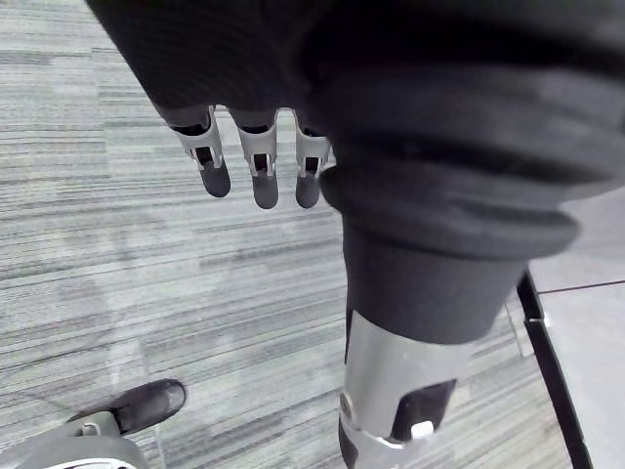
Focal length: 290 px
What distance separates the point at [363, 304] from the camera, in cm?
Approx. 6.7 centimeters
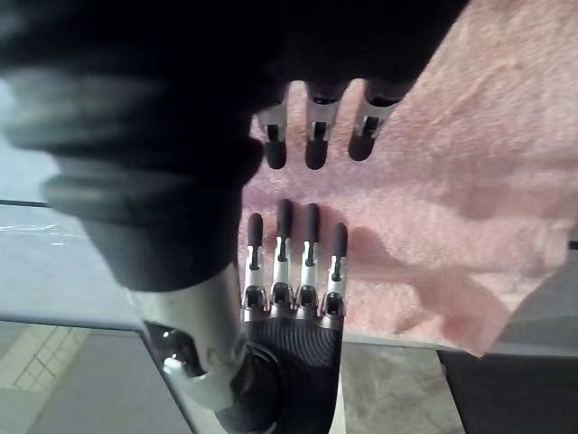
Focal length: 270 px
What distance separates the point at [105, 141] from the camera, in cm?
Approx. 6.6 centimeters
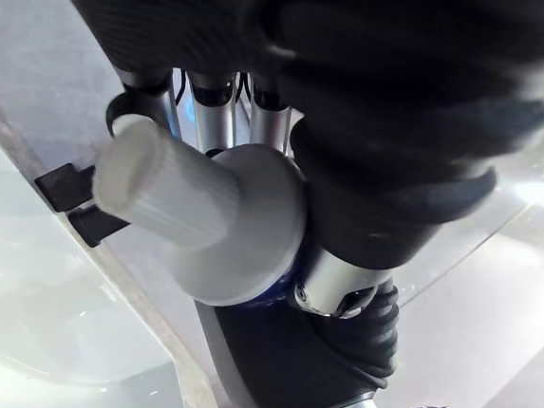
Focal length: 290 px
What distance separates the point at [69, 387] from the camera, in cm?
Approx. 31.3 centimeters
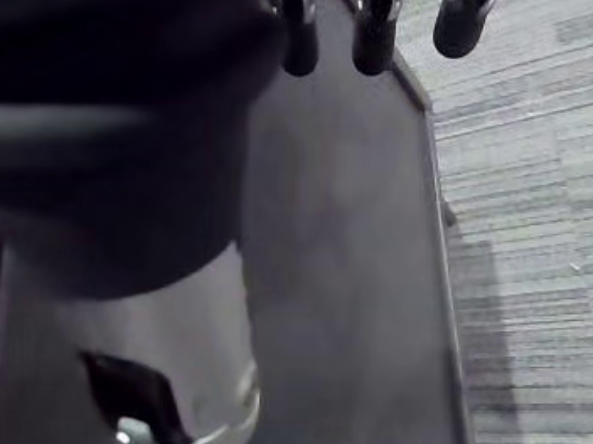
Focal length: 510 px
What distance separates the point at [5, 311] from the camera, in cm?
Approx. 9.1 centimeters
